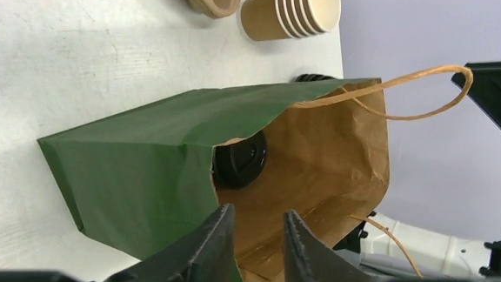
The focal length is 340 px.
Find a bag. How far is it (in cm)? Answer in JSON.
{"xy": [132, 169], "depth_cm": 22.2}
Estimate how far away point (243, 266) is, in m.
0.256
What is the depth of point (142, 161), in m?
0.211
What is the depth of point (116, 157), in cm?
23.0
